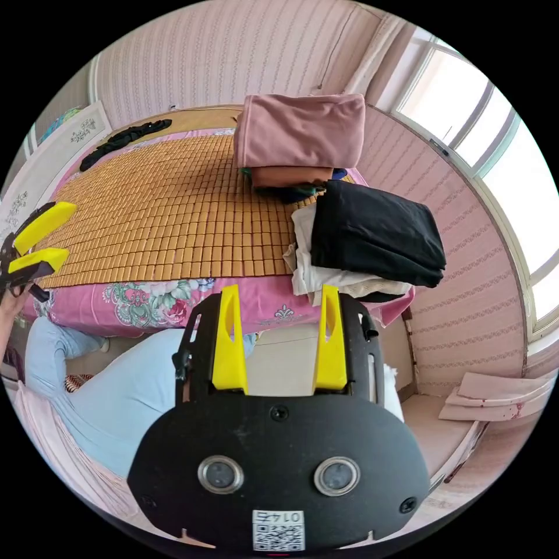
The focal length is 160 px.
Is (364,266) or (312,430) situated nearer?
(312,430)

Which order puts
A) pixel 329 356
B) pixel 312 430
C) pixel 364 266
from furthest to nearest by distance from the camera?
1. pixel 364 266
2. pixel 329 356
3. pixel 312 430

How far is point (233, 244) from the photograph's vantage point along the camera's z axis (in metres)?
0.36

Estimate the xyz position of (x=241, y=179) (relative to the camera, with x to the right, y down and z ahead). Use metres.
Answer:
(-0.125, -0.338, 0.452)

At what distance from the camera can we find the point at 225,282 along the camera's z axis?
32.9cm

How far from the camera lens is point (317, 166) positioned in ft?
1.08

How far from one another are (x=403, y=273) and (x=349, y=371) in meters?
0.27

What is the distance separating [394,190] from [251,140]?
3.285 feet

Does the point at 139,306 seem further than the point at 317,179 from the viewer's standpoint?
No

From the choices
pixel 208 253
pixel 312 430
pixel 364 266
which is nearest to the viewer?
pixel 312 430

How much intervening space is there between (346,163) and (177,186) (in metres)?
0.50

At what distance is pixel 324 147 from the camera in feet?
0.93

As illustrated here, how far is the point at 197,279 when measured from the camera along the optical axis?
31.4 centimetres

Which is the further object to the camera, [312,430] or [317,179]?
[317,179]

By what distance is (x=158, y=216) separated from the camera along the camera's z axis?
0.35 metres

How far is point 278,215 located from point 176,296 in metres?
0.32

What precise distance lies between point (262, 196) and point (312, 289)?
0.32 m

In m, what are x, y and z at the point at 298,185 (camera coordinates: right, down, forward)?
(0.047, -0.258, 0.376)

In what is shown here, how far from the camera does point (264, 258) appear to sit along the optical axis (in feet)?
1.19

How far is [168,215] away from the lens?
35.7 cm

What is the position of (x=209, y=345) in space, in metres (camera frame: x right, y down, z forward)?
(-0.034, 0.029, 0.071)

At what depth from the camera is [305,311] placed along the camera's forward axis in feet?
1.17

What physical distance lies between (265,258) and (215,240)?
0.12 meters
